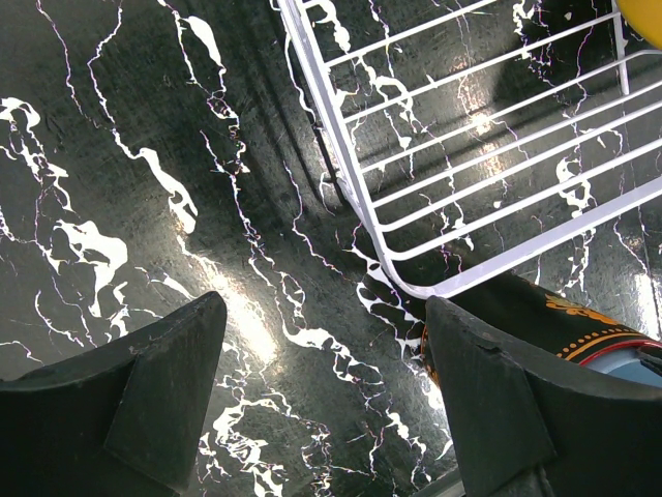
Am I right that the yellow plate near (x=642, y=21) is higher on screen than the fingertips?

Yes

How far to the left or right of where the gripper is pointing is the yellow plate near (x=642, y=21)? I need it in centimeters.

Right: 16.1 cm

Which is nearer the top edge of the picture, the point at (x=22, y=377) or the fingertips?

The fingertips

